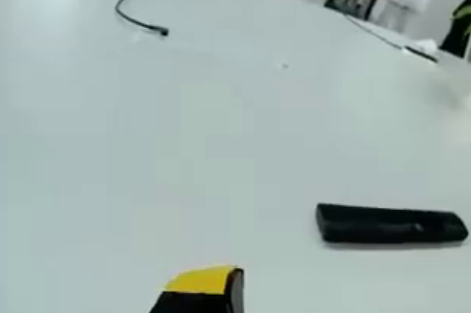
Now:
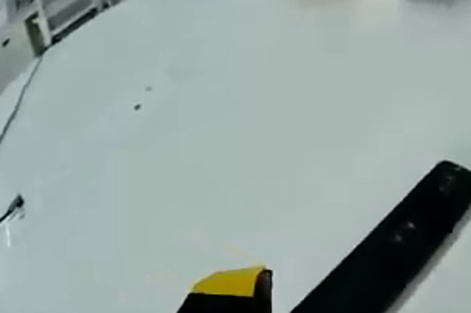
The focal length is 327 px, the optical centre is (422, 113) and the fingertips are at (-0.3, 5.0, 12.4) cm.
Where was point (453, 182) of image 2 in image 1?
[453, 228]
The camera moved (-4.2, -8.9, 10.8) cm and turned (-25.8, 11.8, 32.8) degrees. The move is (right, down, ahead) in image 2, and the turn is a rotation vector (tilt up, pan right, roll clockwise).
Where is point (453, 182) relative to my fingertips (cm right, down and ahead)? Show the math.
Same point in image 1: (453, 228)
Lens distortion: small
Corrected for the turn = (453, 228) rotated by (25.8, -11.8, -32.8) degrees = (402, 69)
Parallax in y = 69 − 182 = -113 px
Pixels from centre = 69 − 113 = -44 px
Depth = (focal length × move down − pixels from centre × move ahead) / parallax = (327 × (-8.9) − (-44) × 10.8) / (-113) = (-2910.3 − (-475.2)) / (-113) = -2435.1 / (-113) = 21.5 cm
Right of the camera = (x − centre x) × depth / focal length = (453 − 422) × 21.5 / 327 = 2.0 cm
Down from the camera = (y − centre y) × depth / focal length = (182 − 113) × 21.5 / 327 = 4.5 cm
From the fingertips = (right, down, depth) − fingertips = (2.0, 4.5, 21.5) − (-0.3, 5.0, 12.4) = (2.3, -0.5, 9.1) cm
Between the fingers? no
